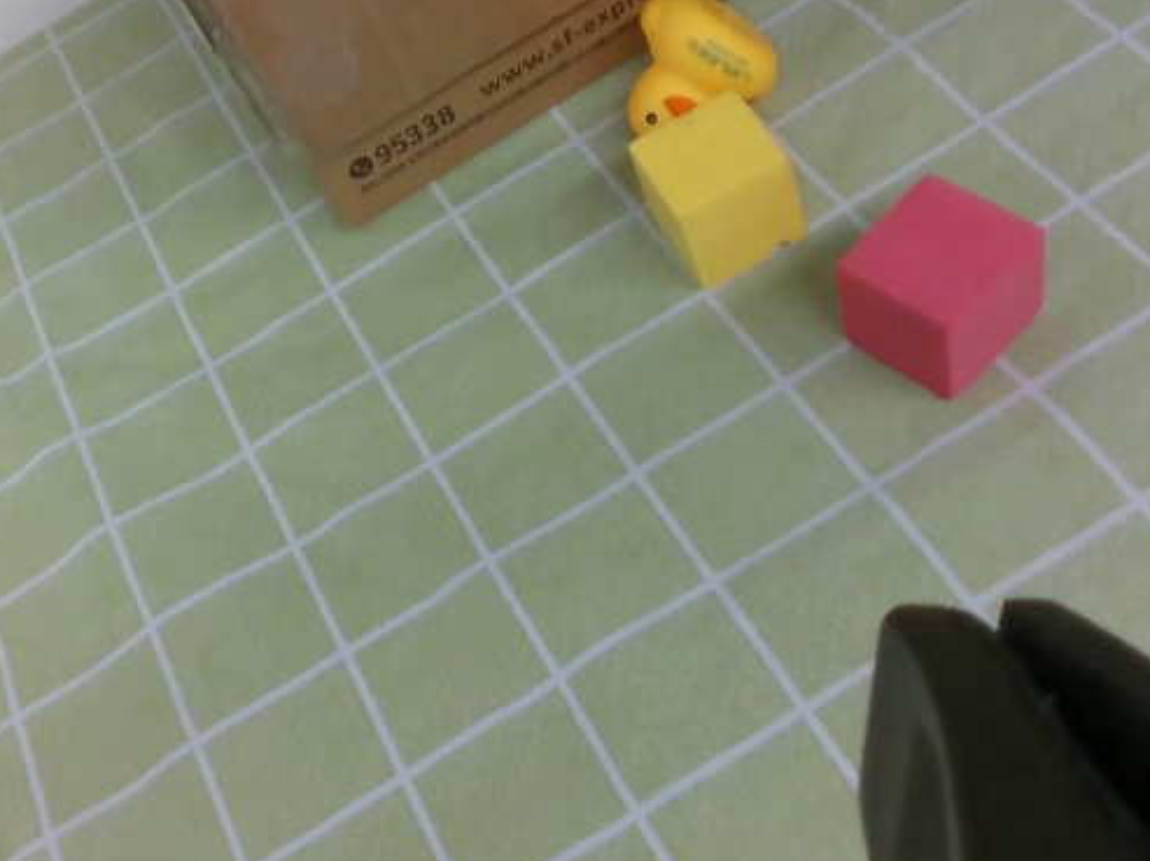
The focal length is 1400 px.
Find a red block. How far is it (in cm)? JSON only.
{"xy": [941, 281], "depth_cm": 37.3}
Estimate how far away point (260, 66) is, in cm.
42.4
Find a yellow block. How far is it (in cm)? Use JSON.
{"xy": [712, 169], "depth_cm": 41.7}
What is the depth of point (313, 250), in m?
0.501
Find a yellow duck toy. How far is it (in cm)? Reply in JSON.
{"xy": [707, 52], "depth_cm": 44.0}
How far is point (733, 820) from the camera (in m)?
0.353
